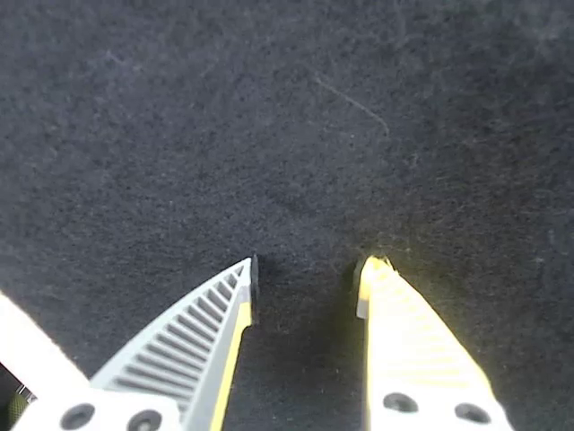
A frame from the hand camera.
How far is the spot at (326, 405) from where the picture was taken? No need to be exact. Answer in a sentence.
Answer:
The spot at (326, 405) sits 19 cm from the camera.
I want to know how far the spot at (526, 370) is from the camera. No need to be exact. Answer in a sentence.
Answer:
Along the camera's viewing axis, the spot at (526, 370) is 17 cm out.
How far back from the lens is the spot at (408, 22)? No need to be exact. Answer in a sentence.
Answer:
Relative to the camera, the spot at (408, 22) sits at a depth of 13 cm.
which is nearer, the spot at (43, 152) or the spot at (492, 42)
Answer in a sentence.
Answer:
Of the spot at (43, 152) and the spot at (492, 42), the camera is closer to the spot at (492, 42).
